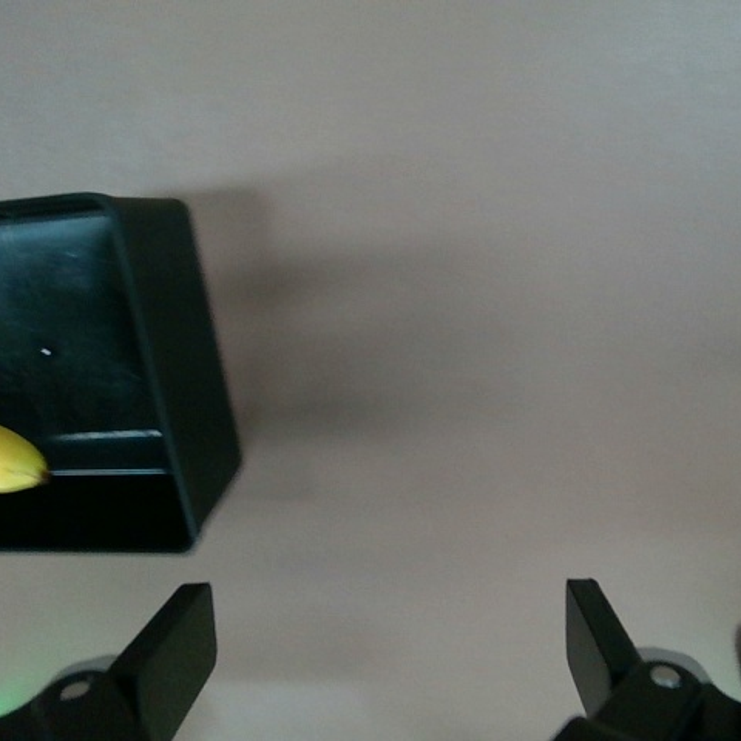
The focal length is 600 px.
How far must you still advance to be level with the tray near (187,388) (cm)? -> Roughly 23.1 centimetres ahead of the tips.
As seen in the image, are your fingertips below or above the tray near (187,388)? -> The fingertips appear below the tray near (187,388) in the image.
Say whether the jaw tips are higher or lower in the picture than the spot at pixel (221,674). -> The jaw tips are higher in the picture.
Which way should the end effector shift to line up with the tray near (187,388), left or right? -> Left, as far as I can tell.
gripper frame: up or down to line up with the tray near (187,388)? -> The gripper should go up.
